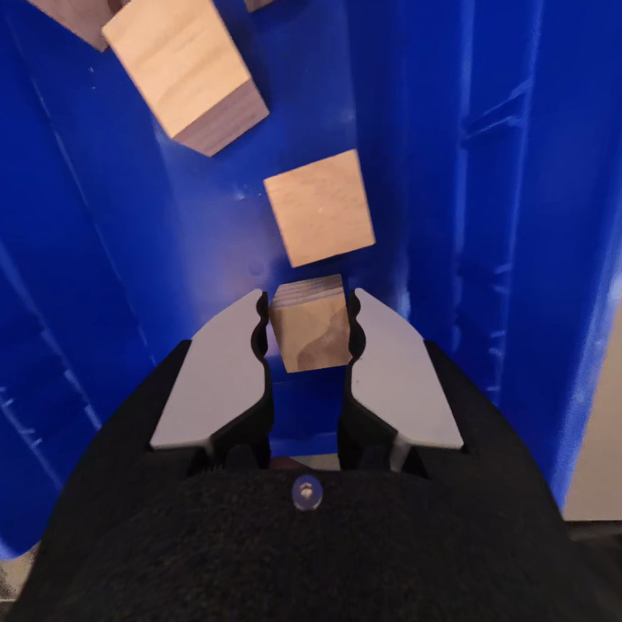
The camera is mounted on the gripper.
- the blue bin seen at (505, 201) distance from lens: 0.079 metres
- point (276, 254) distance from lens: 0.159 metres
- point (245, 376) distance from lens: 0.078 metres
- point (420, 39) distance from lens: 0.105 metres
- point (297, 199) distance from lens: 0.110 metres
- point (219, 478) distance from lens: 0.051 metres
